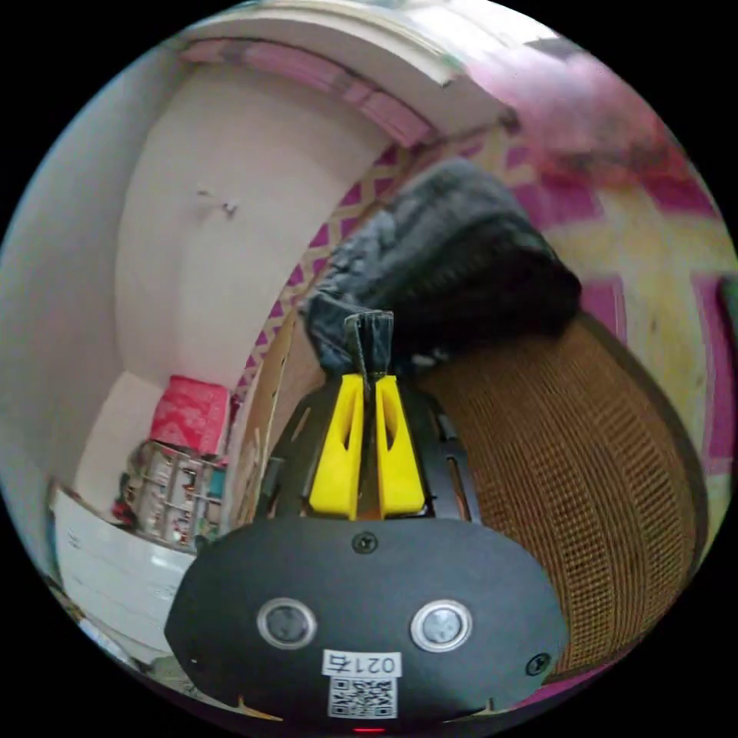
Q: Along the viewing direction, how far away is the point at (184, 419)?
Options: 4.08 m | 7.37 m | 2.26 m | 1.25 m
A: 2.26 m
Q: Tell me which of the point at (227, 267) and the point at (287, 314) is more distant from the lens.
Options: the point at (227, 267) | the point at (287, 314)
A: the point at (287, 314)
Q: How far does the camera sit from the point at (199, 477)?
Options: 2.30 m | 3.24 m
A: 2.30 m
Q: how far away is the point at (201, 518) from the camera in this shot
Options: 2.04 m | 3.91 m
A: 2.04 m
